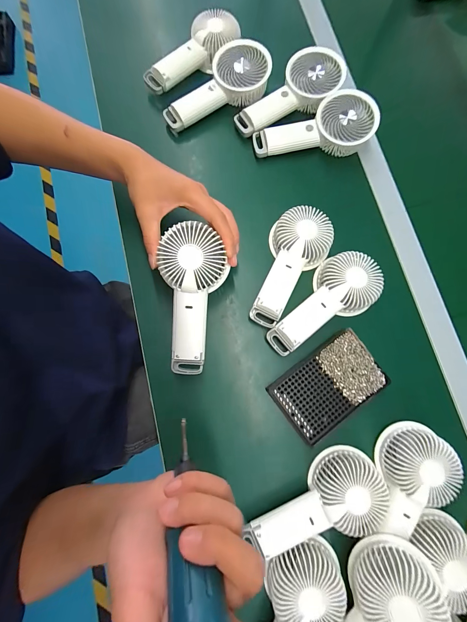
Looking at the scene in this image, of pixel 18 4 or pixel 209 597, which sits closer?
pixel 209 597

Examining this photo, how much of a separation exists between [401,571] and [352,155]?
1.762ft

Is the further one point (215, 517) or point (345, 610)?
point (345, 610)

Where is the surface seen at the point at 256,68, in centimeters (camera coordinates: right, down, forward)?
(3.5, -37.7, 40.4)

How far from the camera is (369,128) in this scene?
0.387 m

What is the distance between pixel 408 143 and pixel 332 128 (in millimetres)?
564

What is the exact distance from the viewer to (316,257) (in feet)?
1.189

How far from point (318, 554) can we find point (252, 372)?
0.699ft

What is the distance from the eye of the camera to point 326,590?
277 mm

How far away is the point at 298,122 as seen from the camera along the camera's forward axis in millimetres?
402

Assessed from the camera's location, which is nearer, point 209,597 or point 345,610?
point 209,597

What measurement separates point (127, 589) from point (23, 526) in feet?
0.639

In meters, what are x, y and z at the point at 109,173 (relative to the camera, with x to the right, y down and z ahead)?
(-0.153, -0.170, 0.320)

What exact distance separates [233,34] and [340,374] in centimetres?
55.4

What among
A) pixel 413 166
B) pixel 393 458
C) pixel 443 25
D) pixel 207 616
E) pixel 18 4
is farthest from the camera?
pixel 18 4

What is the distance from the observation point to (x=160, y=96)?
0.427 m

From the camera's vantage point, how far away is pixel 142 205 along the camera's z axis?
294 millimetres

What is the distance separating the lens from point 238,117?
40.7 cm

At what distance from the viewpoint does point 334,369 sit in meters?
0.344

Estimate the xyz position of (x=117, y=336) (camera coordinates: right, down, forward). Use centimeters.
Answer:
(-17.8, 3.9, 39.9)

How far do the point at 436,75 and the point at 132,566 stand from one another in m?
1.043

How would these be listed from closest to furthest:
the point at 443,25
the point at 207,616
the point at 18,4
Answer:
the point at 207,616 → the point at 443,25 → the point at 18,4

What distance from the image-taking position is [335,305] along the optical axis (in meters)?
0.346
